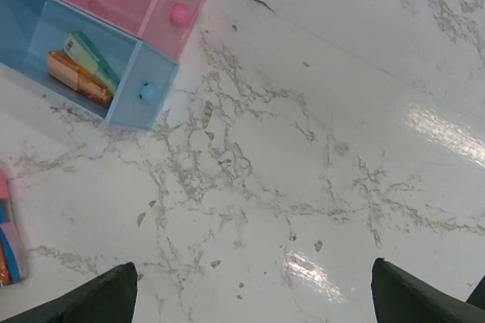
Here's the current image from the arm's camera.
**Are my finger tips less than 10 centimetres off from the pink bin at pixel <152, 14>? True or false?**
false

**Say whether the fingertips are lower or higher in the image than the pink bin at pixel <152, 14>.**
lower

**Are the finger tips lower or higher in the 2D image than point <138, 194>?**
lower

